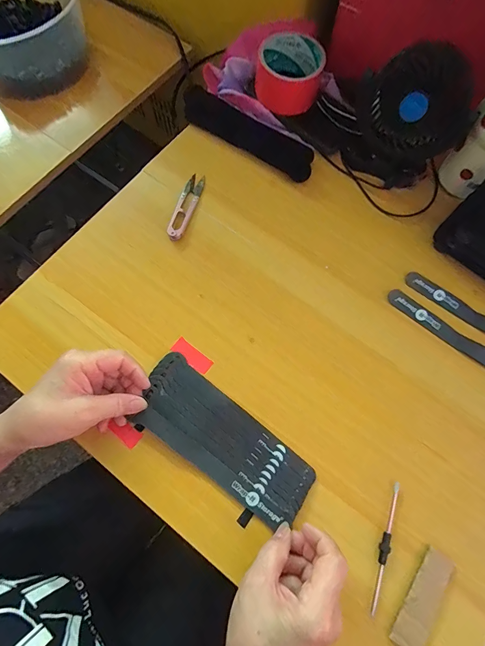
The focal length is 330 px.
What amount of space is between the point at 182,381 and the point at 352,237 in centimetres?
27.4

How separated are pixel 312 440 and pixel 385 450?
78 millimetres

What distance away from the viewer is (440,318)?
0.381 metres

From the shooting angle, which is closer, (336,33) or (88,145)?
(336,33)

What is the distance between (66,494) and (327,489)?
29.7 cm

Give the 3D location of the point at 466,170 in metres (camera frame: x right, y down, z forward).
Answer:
(0.277, -0.188, 0.402)

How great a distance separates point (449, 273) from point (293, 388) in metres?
0.242

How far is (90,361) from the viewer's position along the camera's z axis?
294 millimetres

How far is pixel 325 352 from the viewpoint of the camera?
14.54 inches

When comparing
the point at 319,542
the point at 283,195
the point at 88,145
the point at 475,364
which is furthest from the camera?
the point at 88,145

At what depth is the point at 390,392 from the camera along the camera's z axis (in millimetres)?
359

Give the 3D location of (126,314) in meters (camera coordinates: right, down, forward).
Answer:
(-0.137, -0.010, 0.387)

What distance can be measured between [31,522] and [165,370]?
0.752 ft

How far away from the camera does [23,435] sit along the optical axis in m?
0.271

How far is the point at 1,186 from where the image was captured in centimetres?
67.7

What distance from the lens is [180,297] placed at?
0.393 m

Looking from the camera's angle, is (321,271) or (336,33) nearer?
(321,271)

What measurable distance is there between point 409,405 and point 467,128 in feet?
1.062

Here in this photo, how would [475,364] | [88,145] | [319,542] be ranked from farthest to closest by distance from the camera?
[88,145], [475,364], [319,542]

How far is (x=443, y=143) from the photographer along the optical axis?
15.40 inches

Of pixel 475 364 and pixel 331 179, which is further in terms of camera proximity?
pixel 331 179

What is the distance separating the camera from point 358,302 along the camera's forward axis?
0.386 metres

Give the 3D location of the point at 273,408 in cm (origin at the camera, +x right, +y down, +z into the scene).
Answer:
(3.4, 9.3, 35.4)
